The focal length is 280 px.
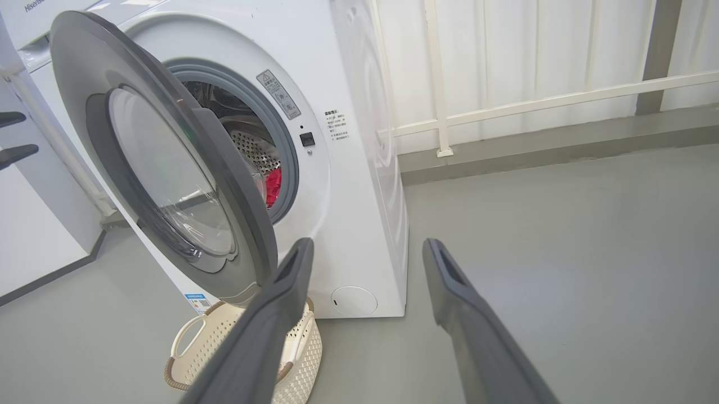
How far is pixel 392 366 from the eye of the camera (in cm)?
53.4

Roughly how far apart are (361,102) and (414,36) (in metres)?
0.756

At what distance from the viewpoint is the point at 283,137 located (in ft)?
1.501

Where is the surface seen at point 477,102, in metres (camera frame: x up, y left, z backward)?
(0.396, -0.487, -1.124)

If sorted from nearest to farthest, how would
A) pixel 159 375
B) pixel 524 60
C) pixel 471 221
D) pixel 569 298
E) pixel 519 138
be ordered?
pixel 569 298, pixel 159 375, pixel 471 221, pixel 524 60, pixel 519 138

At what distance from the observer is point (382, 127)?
609mm

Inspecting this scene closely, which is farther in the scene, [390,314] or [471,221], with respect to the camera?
[471,221]

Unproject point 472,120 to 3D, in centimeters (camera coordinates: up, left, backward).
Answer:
(32.1, -46.6, -112.0)

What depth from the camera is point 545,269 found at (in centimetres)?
64.5

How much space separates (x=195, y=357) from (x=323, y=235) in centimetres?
38.0

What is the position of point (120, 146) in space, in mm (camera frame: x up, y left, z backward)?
(96, 434, -495)

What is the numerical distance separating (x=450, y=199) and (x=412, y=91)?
46.2 centimetres

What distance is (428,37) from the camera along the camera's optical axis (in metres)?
0.992

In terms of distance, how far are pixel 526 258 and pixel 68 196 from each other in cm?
192.5

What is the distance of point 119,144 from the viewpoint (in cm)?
49.2

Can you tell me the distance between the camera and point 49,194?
1184mm

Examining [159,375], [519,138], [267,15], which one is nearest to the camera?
[267,15]

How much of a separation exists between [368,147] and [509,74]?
91.7cm

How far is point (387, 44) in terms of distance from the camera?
3.421 ft

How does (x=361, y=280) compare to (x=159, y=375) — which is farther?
(x=159, y=375)

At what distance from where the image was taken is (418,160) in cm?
120.8

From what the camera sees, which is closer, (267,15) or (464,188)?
(267,15)

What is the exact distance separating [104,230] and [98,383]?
109.9cm
